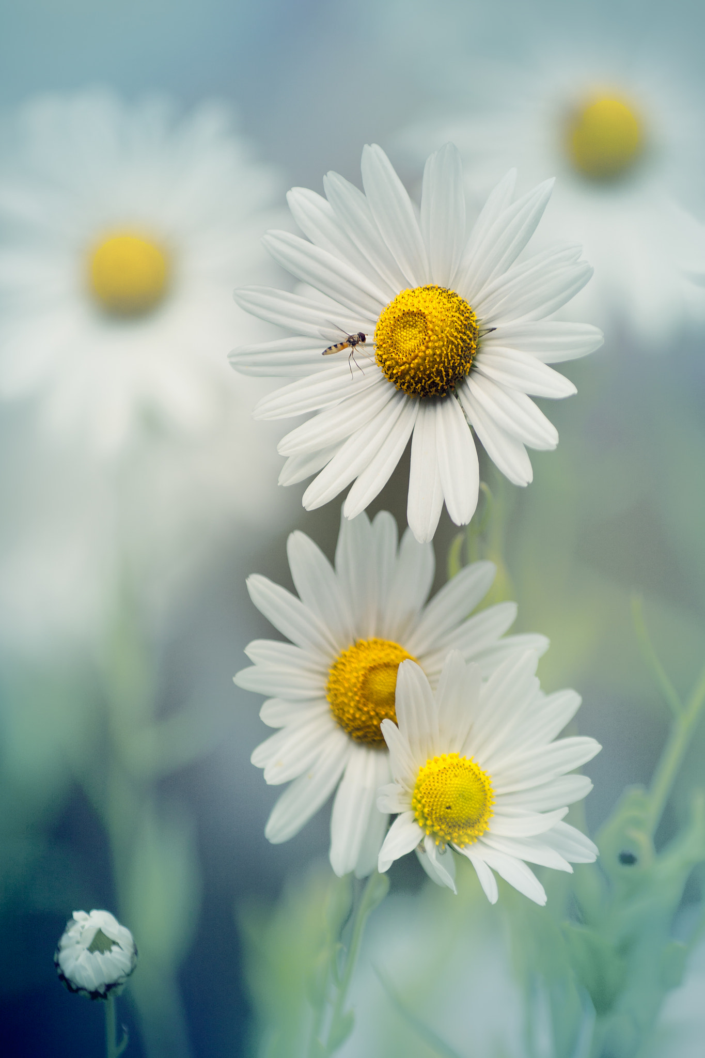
How long is the white daisy petal at (443,214) in reality, in centimeters? -> Approx. 2.1 centimeters.
How wide does the hand have to open to take the small daisy flower at (418,338), in centimeters? -> Approx. 5.7 centimeters.
Is the unopened daisy bud at (95,954) more than 3 centimeters in width? -> No.
